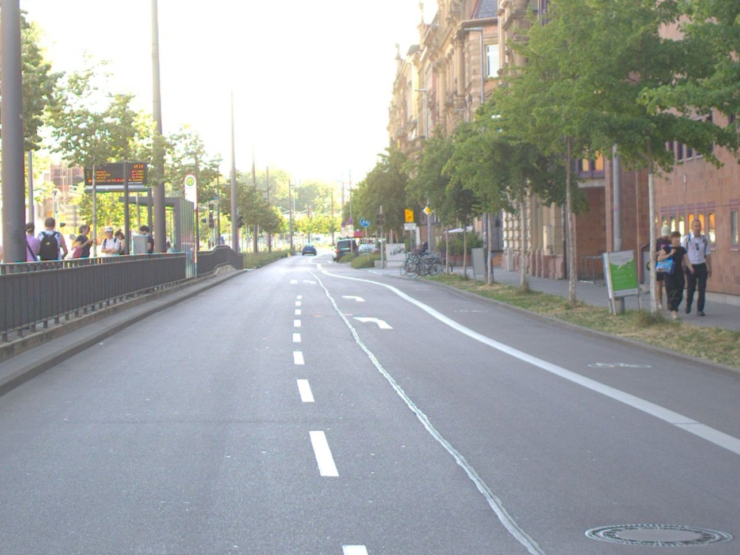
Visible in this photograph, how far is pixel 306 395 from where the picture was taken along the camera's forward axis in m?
20.0

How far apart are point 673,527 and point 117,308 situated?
26.3 m

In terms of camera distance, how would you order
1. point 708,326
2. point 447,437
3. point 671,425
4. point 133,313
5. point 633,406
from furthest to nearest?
1. point 133,313
2. point 708,326
3. point 633,406
4. point 671,425
5. point 447,437

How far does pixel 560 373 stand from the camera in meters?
23.5

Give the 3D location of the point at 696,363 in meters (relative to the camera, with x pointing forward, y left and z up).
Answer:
(26.00, -4.28, -1.13)

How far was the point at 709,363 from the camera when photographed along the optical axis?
25338 mm

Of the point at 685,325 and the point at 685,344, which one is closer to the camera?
the point at 685,344

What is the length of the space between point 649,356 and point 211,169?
160 ft

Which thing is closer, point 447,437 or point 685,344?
point 447,437

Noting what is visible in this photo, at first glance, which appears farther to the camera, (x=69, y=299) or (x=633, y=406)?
(x=69, y=299)

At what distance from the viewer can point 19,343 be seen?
24.2 metres

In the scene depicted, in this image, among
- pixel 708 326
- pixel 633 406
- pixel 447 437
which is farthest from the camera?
pixel 708 326

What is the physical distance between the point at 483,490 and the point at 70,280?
57.7ft

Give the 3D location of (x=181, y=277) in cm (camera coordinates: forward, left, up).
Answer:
(5290, 505, 0)

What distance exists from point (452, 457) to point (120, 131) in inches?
1158

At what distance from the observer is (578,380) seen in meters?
22.3

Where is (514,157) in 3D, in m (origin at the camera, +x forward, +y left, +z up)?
(52.29, -3.83, 3.17)

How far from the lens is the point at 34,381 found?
20.6 m

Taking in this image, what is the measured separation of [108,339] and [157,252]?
19.5 meters

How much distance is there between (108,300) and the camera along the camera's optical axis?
3489 centimetres

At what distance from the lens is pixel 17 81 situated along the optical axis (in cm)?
3055

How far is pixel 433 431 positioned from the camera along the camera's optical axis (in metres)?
16.3

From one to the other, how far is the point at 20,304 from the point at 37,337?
148 cm
